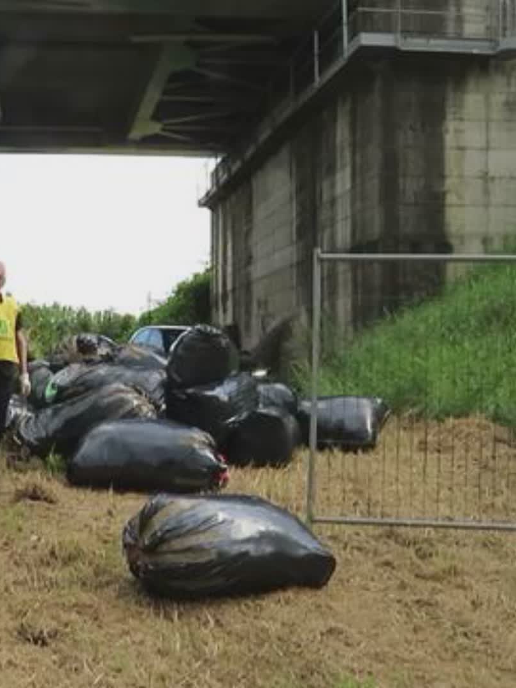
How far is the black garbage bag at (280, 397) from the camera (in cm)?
837.5
